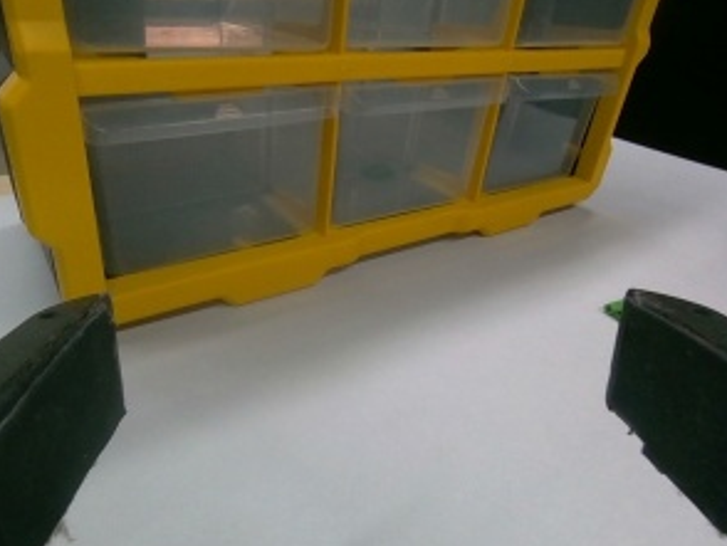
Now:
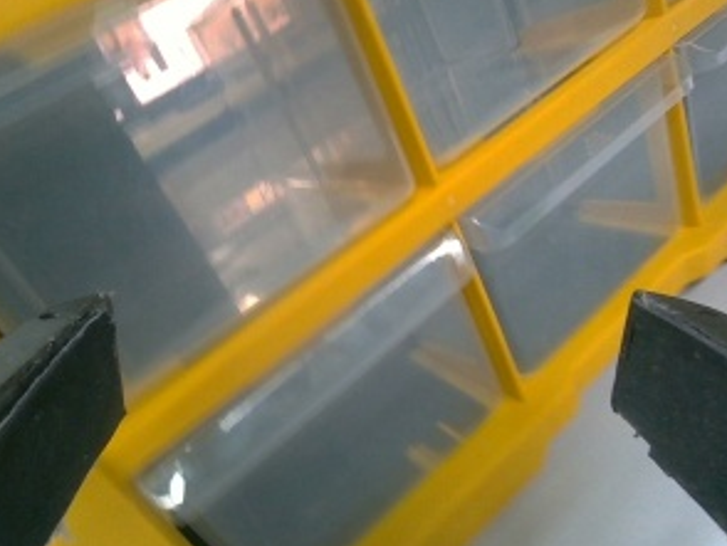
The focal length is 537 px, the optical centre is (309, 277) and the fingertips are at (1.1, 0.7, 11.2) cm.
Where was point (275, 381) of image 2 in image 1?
[188, 98]
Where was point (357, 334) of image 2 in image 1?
[252, 103]
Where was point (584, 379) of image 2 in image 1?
[365, 246]
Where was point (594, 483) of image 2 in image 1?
[340, 298]
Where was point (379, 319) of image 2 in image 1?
[268, 105]
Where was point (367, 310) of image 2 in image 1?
[263, 96]
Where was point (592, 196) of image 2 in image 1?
[424, 161]
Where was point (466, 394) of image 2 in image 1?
[289, 223]
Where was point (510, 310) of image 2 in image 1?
[344, 172]
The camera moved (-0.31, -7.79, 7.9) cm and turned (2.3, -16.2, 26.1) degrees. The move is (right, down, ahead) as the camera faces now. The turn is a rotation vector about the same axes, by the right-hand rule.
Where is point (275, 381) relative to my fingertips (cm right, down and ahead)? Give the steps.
Match in image 1: (188, 98)
Lens distortion: small
Without the rotation = (188, 98) rotated by (-2.3, 16.2, -26.1) degrees = (279, 162)
Parallax in y = 162 - 381 = -219 px
Pixels from centre = 162 - 277 = -115 px
Depth = (focal length * move down - pixels from centre * move ahead) / parallax = (537 * (-7.79) - (-115) * 7.9) / (-219) = (-4183.23 - (-908.5)) / (-219) = -3274.73 / (-219) = 15.0 cm
Right of the camera = (x - centre x) * depth / focal length = (275 - 309) * 15.0 / 537 = -0.9 cm
Down from the camera = (y - centre y) * depth / focal length = (381 - 277) * 15.0 / 537 = 2.9 cm
Offset = (right, down, depth) - fingertips = (-0.9, 2.9, 15.0) - (1.1, 0.7, 11.2) = (-2.0, 2.2, 3.8) cm
Would closing now pinch that exact spot? no
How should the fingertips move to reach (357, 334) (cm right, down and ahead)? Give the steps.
Match in image 1: (252, 103)
Lens distortion: small
Without the rotation = (252, 103) rotated by (-2.3, 16.2, -26.1) degrees = (334, 135)
Parallax in y = 135 - 334 = -199 px
Pixels from centre = 135 - 277 = -142 px
Depth = (focal length * move down - pixels from centre * move ahead) / parallax = (537 * (-7.79) - (-142) * 7.9) / (-199) = (-4183.23 - (-1121.8)) / (-199) = -3061.43 / (-199) = 15.4 cm
Right of the camera = (x - centre x) * depth / focal length = (357 - 309) * 15.4 / 537 = 1.4 cm
Down from the camera = (y - centre y) * depth / focal length = (334 - 277) * 15.4 / 537 = 1.6 cm
Offset = (right, down, depth) - fingertips = (1.4, 1.6, 15.4) - (1.1, 0.7, 11.2) = (0.3, 0.9, 4.2) cm
Would closing now pinch that exact spot? no
